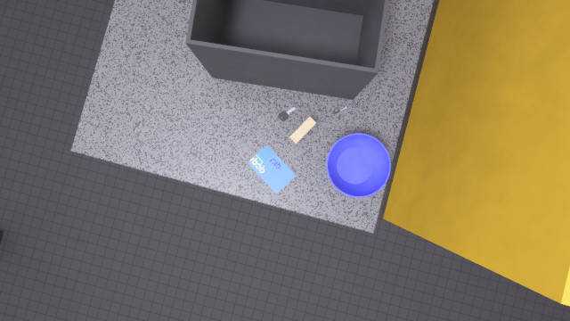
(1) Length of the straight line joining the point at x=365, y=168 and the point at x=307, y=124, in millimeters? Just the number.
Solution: 145
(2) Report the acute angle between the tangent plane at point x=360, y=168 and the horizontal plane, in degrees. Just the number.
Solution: 0
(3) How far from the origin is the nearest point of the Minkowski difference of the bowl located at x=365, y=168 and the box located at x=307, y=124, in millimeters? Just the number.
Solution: 55
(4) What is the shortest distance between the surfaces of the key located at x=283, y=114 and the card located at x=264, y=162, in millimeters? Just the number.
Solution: 57
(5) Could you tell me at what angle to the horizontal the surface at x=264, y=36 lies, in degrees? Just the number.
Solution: 0
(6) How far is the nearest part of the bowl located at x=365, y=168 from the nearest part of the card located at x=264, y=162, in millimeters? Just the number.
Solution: 68
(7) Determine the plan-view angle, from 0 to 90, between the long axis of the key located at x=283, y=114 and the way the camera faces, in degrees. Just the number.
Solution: 55
